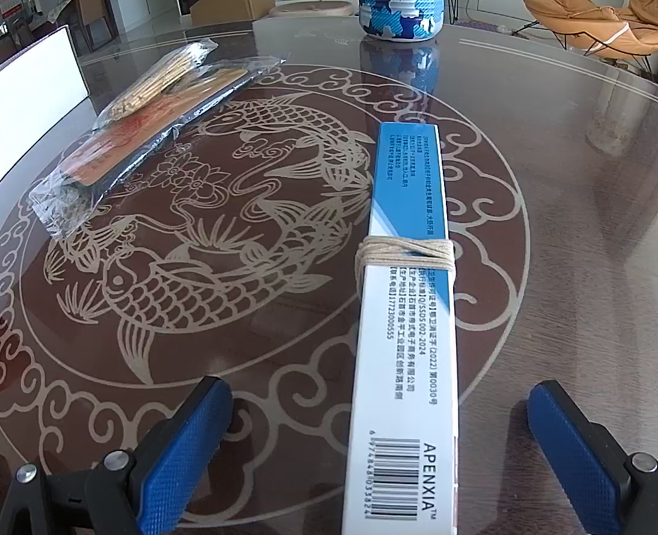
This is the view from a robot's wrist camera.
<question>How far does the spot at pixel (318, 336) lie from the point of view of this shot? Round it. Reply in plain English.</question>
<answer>Its depth is about 13 cm.</answer>
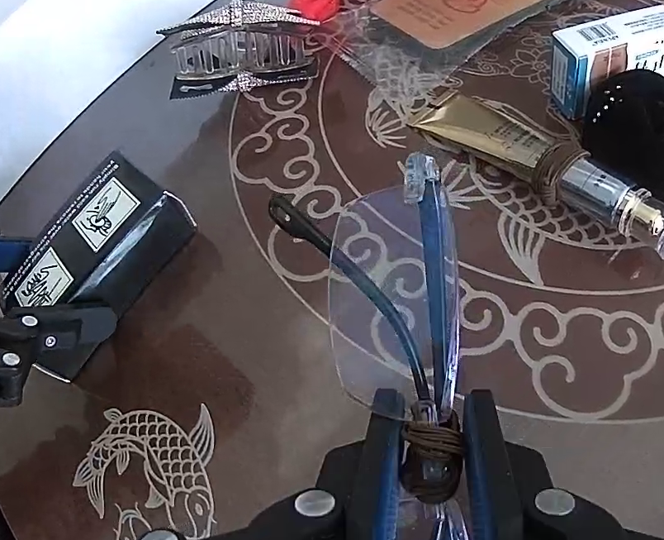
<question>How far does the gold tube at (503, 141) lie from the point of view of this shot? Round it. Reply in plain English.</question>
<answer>Its depth is about 22 cm.</answer>
